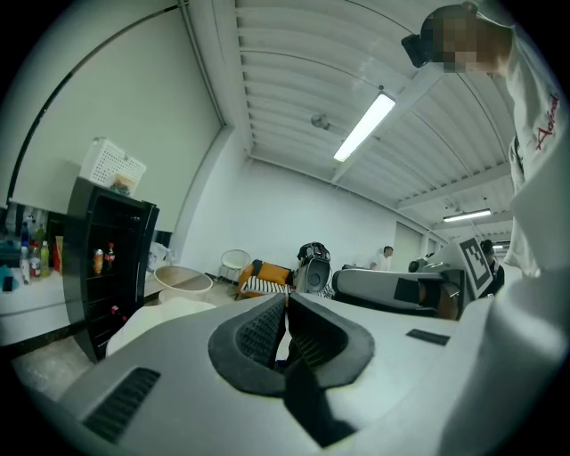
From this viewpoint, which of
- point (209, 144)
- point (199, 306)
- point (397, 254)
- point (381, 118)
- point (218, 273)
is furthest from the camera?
point (397, 254)

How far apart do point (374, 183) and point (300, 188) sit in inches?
65.72

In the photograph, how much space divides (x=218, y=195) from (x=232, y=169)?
0.582 metres

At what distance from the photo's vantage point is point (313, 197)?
2862mm

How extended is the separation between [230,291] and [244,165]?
258.4cm

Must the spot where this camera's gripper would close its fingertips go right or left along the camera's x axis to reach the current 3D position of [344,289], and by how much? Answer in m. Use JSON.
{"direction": "right", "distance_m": 0.047}

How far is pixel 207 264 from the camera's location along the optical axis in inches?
92.26

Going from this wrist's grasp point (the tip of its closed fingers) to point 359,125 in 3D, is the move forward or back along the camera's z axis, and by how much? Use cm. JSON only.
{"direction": "forward", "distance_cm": 105.9}

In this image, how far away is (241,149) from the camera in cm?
238.3

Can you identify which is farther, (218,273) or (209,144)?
(218,273)

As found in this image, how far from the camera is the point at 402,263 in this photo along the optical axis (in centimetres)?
294.0

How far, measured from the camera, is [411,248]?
10.001ft

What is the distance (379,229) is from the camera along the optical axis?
293.0 centimetres

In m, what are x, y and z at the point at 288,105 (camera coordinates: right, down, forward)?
(0.025, -1.714, 1.532)

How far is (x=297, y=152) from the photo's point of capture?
2546 millimetres

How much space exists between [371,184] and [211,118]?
3.276 m

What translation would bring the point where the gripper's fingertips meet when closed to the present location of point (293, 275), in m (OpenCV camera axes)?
(0.130, 0.899, 2.407)

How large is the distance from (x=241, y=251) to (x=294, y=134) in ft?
7.782

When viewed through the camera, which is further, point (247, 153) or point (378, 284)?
point (247, 153)

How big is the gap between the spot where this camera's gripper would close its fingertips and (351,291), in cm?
5.2

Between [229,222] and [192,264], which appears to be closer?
[192,264]

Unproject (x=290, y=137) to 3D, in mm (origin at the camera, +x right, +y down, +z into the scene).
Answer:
(80, -1601, 2170)

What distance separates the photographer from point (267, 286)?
2.005 meters

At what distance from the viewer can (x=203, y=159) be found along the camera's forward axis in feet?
5.460

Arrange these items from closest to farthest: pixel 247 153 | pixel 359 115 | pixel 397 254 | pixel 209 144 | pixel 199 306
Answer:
pixel 199 306
pixel 359 115
pixel 209 144
pixel 247 153
pixel 397 254

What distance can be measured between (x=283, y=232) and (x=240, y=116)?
7.153 ft

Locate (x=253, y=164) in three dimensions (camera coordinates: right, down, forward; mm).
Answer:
(-738, -1397, 2825)
